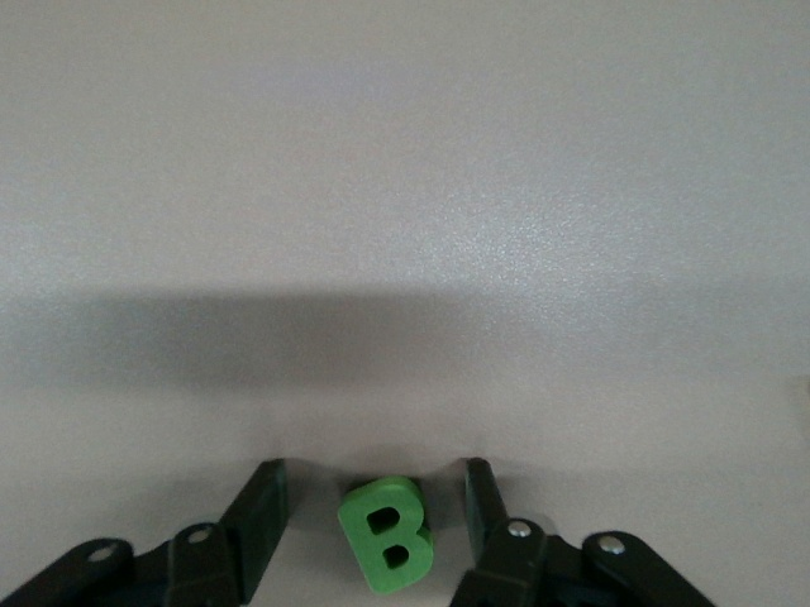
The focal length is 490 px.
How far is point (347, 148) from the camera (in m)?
0.151
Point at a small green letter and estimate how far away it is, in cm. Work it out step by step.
Pixel: (381, 515)
Opposite edges: (369, 484), (414, 582)
Size in the image = sqrt((414 - 369)**2 + (582 - 484)**2) = 108 px
Actual size ~ 3.2 cm
Distance from the camera = focal length * actual size / size in the image = 490 * 3.2 / 108 = 14.5 cm
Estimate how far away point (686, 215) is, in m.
0.152
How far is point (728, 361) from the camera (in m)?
0.153
